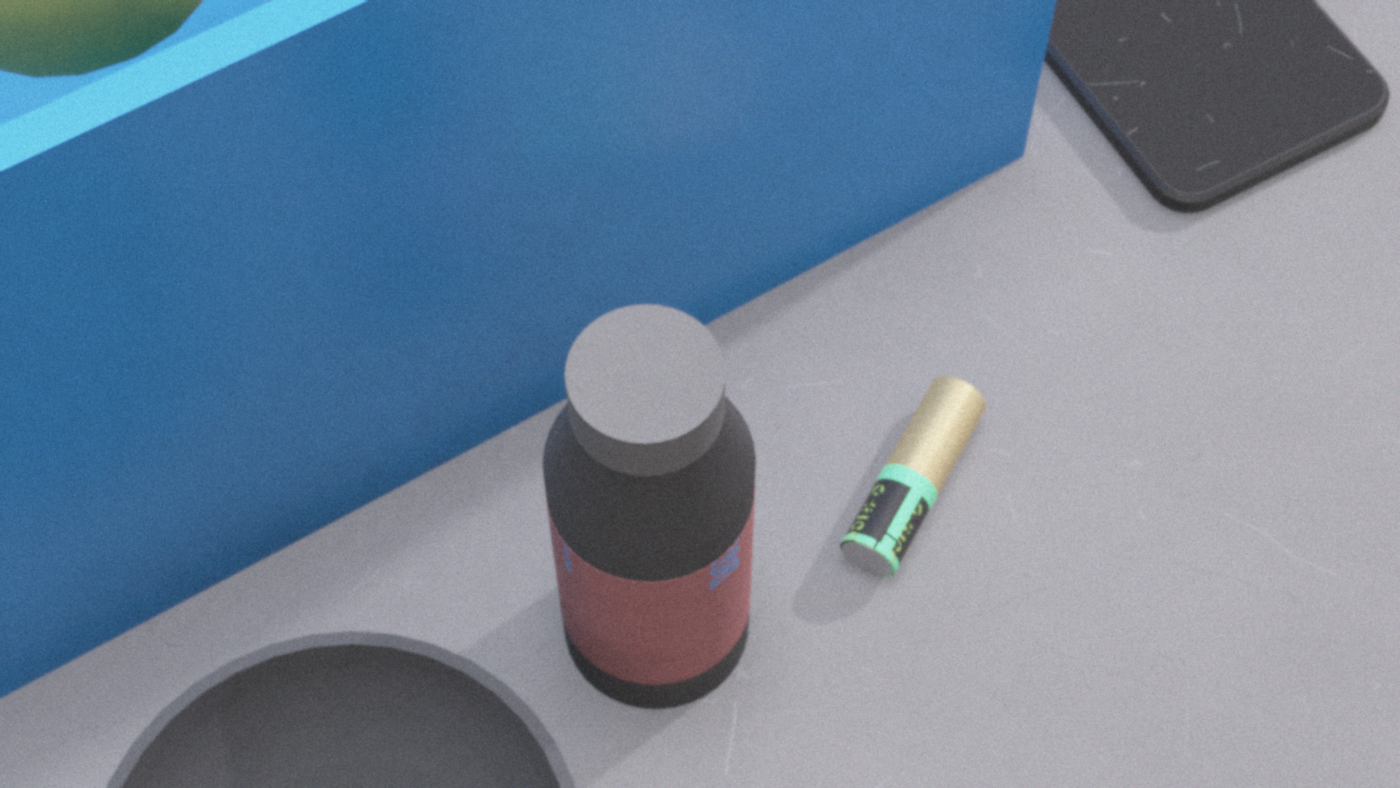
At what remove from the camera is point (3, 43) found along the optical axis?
436mm

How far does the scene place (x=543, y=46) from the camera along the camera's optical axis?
436 mm

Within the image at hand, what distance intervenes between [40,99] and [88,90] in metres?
0.219

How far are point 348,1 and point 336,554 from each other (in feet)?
0.570

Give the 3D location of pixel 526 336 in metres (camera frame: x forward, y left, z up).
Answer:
(0.519, 0.040, 0.013)

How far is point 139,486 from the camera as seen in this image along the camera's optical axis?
47.8 centimetres

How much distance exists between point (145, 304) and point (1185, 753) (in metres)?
0.248

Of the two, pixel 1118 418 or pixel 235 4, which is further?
pixel 235 4

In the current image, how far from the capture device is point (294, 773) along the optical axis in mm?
496

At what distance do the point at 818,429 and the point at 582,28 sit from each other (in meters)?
0.145

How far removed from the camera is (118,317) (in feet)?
1.406

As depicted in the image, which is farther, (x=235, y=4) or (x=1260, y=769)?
(x=235, y=4)

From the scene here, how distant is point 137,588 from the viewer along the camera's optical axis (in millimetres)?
510

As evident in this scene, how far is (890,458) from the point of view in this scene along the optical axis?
1.748ft

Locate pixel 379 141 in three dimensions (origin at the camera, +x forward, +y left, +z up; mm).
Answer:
(431, 61, 48)

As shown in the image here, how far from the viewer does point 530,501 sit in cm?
53.9

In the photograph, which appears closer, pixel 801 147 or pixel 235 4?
pixel 801 147

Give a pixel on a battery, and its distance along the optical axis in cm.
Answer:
(913, 476), 52.6 cm
